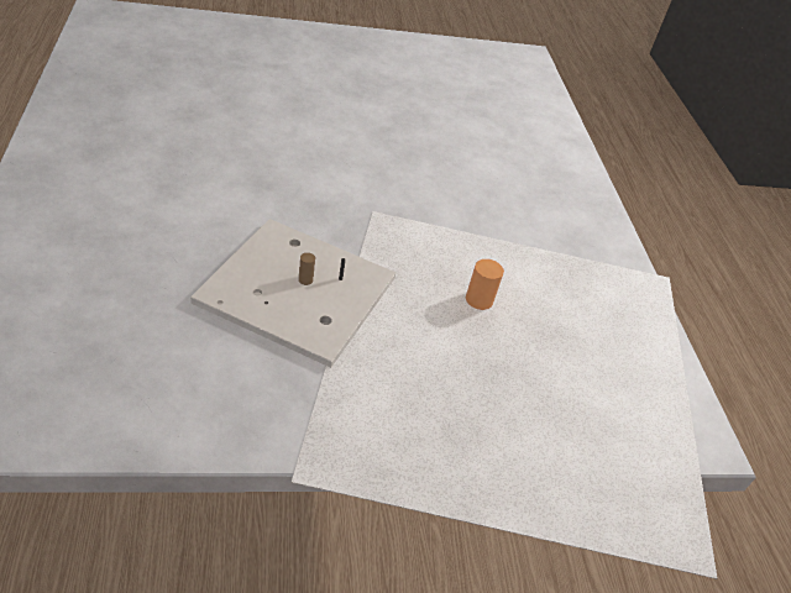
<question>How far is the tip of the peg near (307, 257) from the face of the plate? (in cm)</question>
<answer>3.2 cm.</answer>
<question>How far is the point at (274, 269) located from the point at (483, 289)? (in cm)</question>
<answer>22.1 cm.</answer>
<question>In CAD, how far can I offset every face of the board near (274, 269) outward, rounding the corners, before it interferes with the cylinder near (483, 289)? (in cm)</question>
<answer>8.0 cm.</answer>
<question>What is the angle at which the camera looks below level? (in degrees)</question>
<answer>44 deg.</answer>
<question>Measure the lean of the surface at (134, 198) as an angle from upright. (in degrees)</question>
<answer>90 deg.</answer>
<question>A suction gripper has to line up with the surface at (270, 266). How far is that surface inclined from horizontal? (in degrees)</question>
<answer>0 deg.</answer>
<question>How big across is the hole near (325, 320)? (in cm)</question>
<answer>1.3 cm.</answer>
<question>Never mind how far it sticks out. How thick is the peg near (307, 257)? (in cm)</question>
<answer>1.6 cm.</answer>
